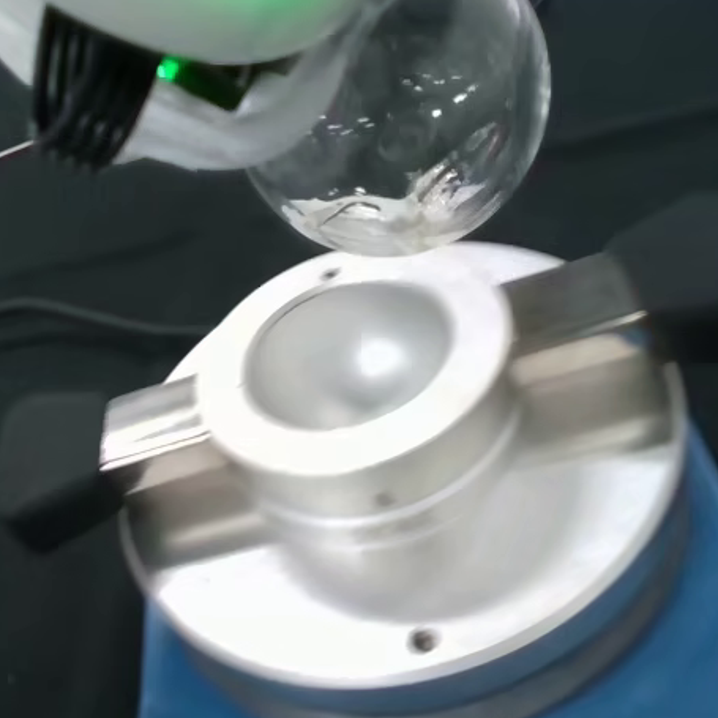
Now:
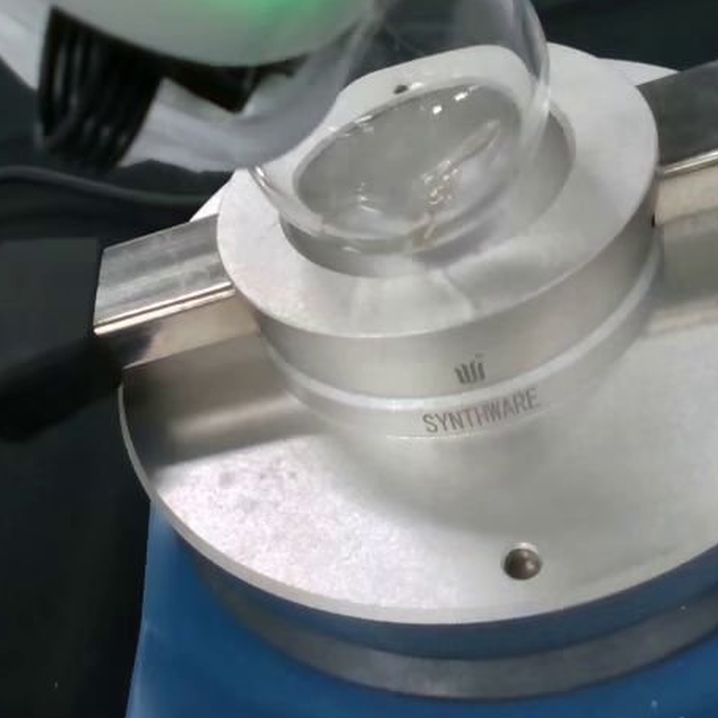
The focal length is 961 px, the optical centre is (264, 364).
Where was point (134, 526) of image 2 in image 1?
[131, 618]
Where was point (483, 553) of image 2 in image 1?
[398, 633]
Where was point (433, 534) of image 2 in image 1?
[360, 620]
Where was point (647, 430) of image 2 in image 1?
[515, 539]
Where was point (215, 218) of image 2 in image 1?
[194, 377]
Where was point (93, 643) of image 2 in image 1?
out of view
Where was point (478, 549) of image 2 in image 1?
[394, 631]
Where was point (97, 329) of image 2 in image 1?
[103, 466]
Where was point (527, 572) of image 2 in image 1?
[429, 646]
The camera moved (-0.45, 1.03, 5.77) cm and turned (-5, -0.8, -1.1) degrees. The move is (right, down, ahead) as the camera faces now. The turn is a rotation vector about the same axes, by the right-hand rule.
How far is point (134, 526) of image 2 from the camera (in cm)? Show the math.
Same point in image 1: (131, 618)
Lens distortion: small
Corrected for the turn = (131, 618) rotated by (5, 0.8, 1.1) degrees = (143, 527)
Disparity in x = 143 - 134 = 9 px, too small to triangulate
Depth: about 29.9 cm
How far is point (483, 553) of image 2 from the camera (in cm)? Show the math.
Same point in image 1: (398, 633)
Lens distortion: small
Corrected for the turn = (398, 633) rotated by (5, 0.8, 1.1) degrees = (405, 548)
Disparity in x = 405 - 483 = -78 px
Pixels from centre = 405 - 264 = 141 px
Depth = (focal length * move right - pixels from centre * move ahead) / disparity = (961 * (-0.45) - 141 * 5.77) / (-78) = (-432.45 - 813.57) / (-78) = -1246.02 / (-78) = 16.0 cm
